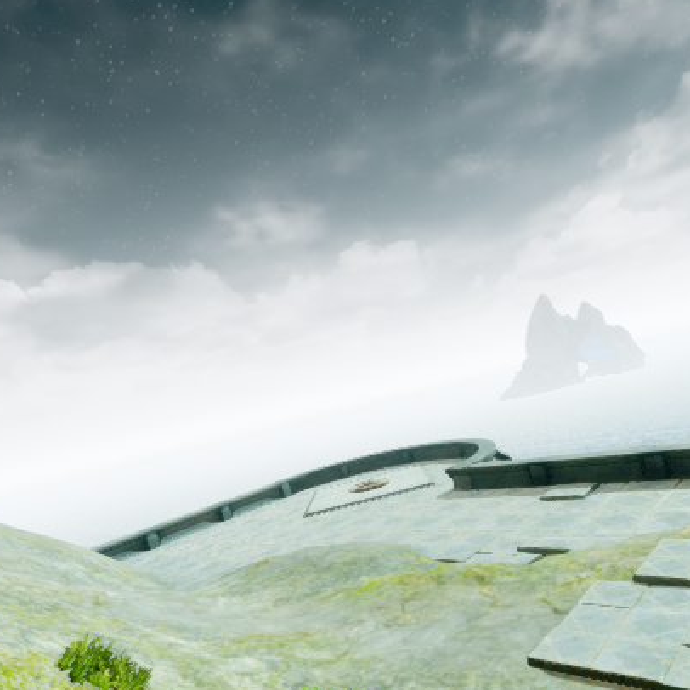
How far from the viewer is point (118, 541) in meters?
22.6

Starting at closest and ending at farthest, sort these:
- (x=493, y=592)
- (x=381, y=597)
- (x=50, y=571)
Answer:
(x=493, y=592), (x=381, y=597), (x=50, y=571)

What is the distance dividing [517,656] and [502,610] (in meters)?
1.49

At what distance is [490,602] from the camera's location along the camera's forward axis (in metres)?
8.41

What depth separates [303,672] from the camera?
7.16 meters

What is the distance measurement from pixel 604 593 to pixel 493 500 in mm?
9874

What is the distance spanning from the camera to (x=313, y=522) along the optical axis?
67.6 ft

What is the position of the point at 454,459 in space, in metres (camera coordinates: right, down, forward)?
(5.74, 6.21, 27.14)

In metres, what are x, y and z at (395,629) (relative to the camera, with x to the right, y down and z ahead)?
(0.83, 4.72, 8.27)

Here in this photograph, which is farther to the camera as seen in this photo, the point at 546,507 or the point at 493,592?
the point at 546,507

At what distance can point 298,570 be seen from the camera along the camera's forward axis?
1325cm

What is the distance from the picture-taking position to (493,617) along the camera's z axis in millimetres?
7826

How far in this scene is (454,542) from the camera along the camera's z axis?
43.4 feet

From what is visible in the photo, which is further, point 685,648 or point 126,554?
point 126,554

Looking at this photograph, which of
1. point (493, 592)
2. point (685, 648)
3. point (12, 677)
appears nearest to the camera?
point (12, 677)

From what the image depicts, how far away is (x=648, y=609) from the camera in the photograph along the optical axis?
6670 mm

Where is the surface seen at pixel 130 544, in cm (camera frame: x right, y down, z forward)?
(-908, 879, 2295)

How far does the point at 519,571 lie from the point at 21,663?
7.74 meters

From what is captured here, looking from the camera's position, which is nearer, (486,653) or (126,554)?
(486,653)

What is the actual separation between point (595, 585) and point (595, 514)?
6070 mm

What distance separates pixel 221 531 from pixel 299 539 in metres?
6.61

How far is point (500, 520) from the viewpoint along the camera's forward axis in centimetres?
1467

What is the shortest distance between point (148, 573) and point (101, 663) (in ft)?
44.5
